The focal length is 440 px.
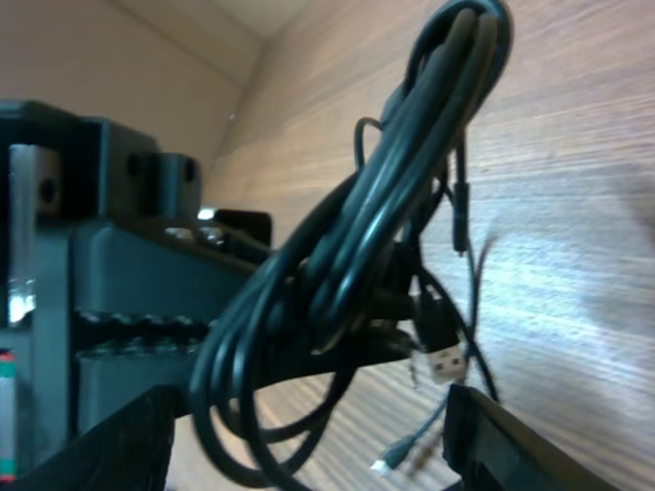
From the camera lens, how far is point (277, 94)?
70.2 cm

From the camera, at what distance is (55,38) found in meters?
0.745

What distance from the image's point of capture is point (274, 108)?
2.241 feet

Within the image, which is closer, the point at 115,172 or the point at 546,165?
the point at 115,172

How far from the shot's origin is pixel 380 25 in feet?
1.621

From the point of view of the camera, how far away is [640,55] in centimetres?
22.9

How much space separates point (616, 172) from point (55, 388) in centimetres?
24.2

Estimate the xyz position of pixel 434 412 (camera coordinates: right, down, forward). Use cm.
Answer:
(5.9, 9.2, 24.4)

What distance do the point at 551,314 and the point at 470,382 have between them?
5.5 cm

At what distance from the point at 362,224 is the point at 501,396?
17.1 centimetres

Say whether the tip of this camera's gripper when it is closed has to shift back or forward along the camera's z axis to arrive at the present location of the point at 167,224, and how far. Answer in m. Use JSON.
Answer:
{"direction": "forward", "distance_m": 0.023}

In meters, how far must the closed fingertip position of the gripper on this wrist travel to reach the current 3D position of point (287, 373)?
0.011

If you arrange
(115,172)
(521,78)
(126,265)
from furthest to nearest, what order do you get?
(521,78) > (115,172) > (126,265)

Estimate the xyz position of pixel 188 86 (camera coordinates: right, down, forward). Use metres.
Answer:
(-0.268, -0.307, 0.845)

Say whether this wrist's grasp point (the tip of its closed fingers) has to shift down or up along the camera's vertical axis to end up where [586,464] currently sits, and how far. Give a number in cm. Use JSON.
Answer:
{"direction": "down", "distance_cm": 5.4}

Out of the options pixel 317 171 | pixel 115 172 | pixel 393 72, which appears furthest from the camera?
pixel 317 171

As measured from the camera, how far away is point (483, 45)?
0.284 ft

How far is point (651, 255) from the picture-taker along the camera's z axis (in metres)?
0.189

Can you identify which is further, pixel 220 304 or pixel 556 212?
pixel 556 212

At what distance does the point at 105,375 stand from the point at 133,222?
3.4 cm

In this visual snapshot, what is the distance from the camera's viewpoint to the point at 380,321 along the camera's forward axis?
0.113 m

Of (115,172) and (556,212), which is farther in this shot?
(556,212)

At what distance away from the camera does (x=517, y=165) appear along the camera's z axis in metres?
0.264

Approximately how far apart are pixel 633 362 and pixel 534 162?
0.398ft

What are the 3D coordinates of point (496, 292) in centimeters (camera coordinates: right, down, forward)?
(9.2, 2.6, 24.3)

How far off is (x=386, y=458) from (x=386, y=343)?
0.175 m

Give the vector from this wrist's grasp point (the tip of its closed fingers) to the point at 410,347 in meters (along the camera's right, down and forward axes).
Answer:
(0.024, -0.009, 0.019)
